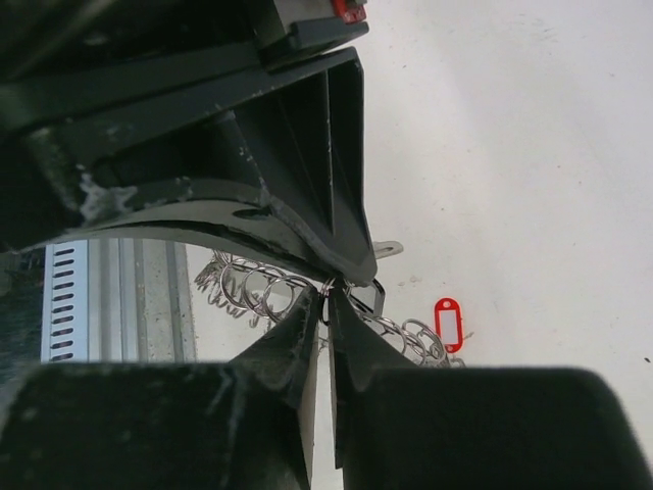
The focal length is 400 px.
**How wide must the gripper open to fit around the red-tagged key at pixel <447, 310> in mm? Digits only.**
23

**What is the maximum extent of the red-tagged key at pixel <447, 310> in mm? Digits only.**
49

